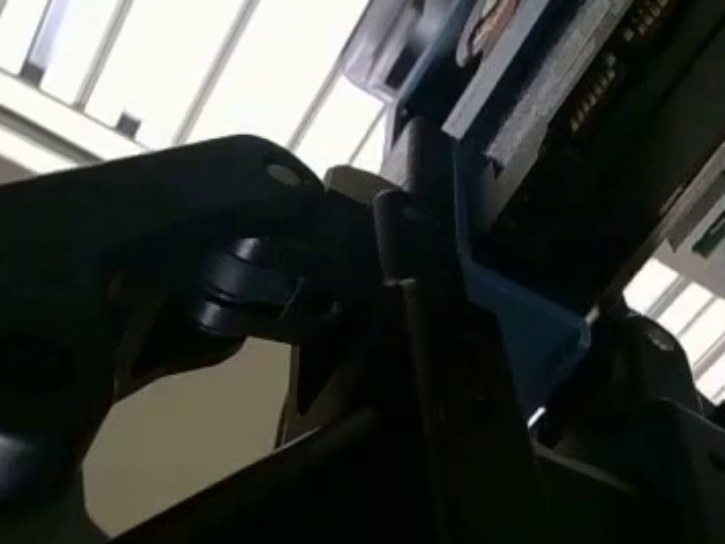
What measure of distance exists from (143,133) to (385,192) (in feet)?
0.79

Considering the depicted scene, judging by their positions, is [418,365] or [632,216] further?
[632,216]

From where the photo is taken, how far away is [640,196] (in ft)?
0.40

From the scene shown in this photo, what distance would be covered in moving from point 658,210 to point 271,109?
0.23 m

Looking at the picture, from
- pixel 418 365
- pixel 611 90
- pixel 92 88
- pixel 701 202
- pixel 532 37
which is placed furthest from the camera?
pixel 92 88

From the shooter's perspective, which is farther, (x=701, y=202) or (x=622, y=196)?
(x=701, y=202)

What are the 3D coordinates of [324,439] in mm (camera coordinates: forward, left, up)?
(82, 3, -16)

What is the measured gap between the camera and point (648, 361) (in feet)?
0.37

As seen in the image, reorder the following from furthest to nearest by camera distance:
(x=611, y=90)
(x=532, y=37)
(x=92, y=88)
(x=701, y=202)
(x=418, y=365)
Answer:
(x=92, y=88) → (x=701, y=202) → (x=532, y=37) → (x=611, y=90) → (x=418, y=365)

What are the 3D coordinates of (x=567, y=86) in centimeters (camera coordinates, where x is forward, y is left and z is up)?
(12.1, -3.2, 2.9)

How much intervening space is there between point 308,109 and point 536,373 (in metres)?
0.22

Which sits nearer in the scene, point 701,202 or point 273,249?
point 273,249

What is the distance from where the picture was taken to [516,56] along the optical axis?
0.481 ft

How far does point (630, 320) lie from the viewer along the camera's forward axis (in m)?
0.12

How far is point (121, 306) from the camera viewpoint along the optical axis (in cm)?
8.9

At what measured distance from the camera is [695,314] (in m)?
0.36

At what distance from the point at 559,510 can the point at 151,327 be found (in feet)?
0.17

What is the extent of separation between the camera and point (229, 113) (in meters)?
0.33

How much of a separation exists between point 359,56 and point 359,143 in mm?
38

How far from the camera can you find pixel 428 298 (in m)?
0.10

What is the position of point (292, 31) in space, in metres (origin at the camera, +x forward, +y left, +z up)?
(0.309, 0.026, 0.092)

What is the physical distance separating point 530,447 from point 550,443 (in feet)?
0.15

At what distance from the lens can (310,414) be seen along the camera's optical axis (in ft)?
0.34
